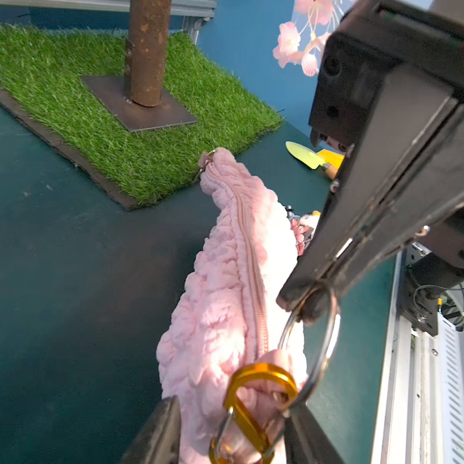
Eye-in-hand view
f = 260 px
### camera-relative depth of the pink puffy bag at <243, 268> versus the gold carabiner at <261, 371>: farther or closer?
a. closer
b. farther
b. farther

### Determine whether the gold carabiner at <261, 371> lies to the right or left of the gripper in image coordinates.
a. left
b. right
b. right

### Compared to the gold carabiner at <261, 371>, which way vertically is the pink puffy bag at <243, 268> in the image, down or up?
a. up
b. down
a. up

